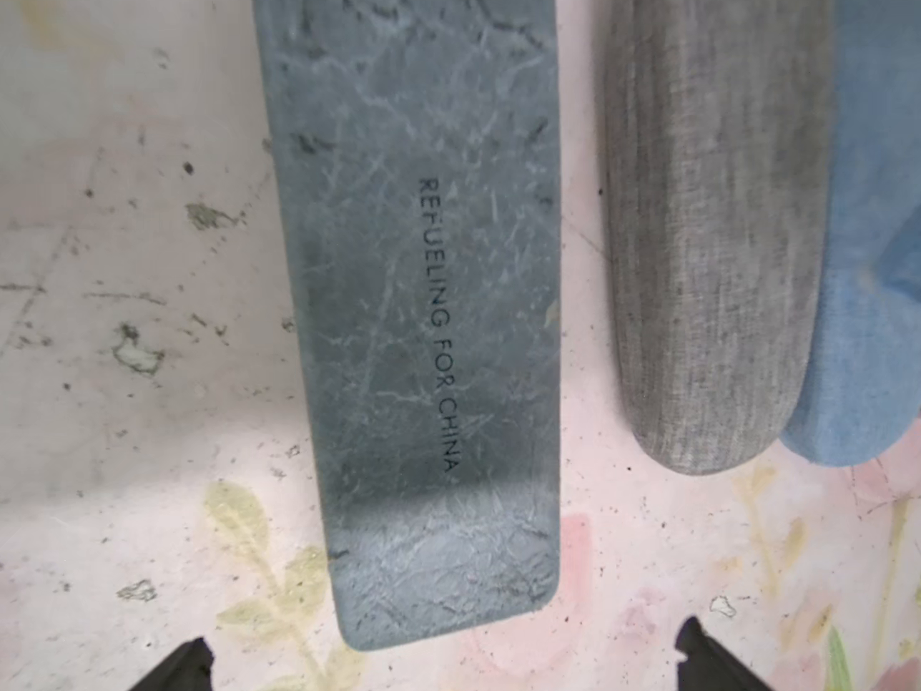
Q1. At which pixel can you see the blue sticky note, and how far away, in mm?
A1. I can't find the blue sticky note in this picture.

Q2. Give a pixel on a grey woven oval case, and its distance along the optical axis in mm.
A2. [714, 274], 134 mm

